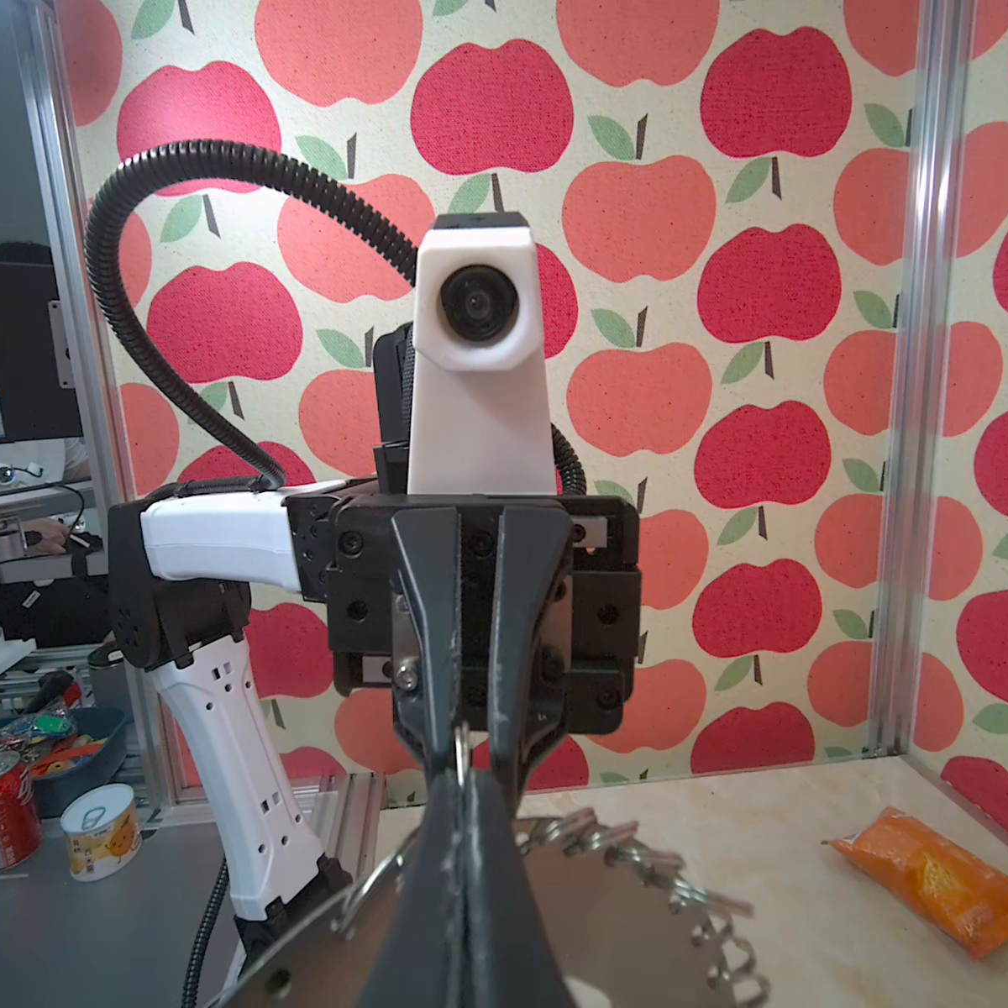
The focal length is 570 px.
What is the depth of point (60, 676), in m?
0.93
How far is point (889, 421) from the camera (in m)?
0.75
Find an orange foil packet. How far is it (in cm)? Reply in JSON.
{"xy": [982, 908], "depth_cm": 51.4}
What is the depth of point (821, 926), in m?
0.55
